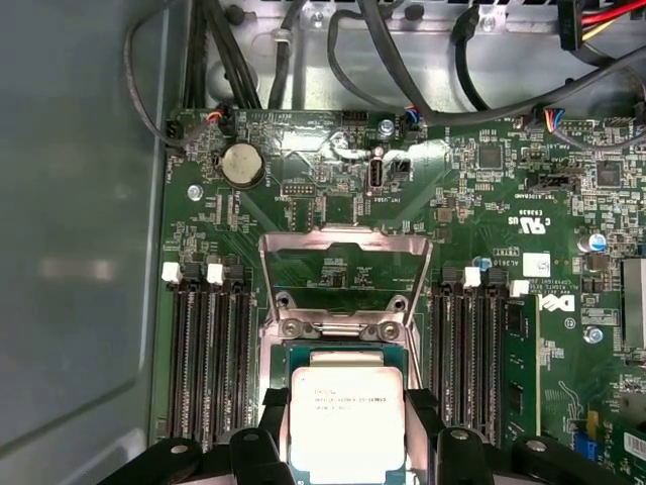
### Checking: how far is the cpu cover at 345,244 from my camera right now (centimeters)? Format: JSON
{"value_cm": 19.5}

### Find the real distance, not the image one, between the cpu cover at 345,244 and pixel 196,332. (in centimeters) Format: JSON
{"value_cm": 8.4}

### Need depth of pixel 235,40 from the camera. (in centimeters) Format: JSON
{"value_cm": 21.5}

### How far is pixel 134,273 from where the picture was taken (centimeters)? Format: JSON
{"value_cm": 17.9}

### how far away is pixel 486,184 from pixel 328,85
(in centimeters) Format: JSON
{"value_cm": 9.9}

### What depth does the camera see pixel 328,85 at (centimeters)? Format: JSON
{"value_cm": 21.8}

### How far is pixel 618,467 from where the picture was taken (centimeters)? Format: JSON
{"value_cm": 16.2}

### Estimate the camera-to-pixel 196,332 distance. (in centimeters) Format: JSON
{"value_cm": 19.1}

